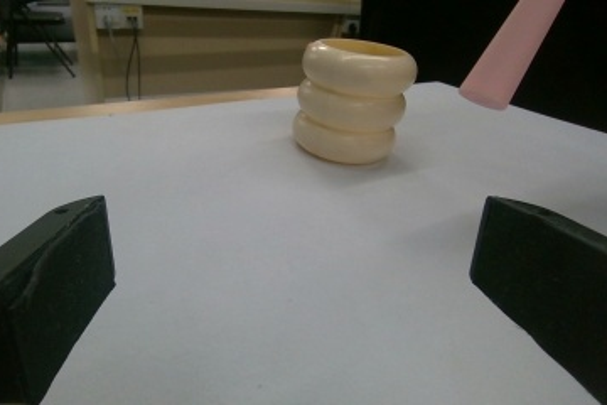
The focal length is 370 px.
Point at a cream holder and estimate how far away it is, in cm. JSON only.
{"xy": [361, 71], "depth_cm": 30.2}
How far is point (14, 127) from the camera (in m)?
0.361
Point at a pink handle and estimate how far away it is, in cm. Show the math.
Location: (489, 85)
Edges: (495, 38), (532, 58)
Apparent span = √((532 − 495)² + (58 − 38)²) = 42 px
True span ≈ 2.4 cm
Depth = focal length × true span / apparent span = 370 × 2.4 / 42 = 21.1 cm
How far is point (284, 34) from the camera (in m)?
1.655
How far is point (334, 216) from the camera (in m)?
0.278
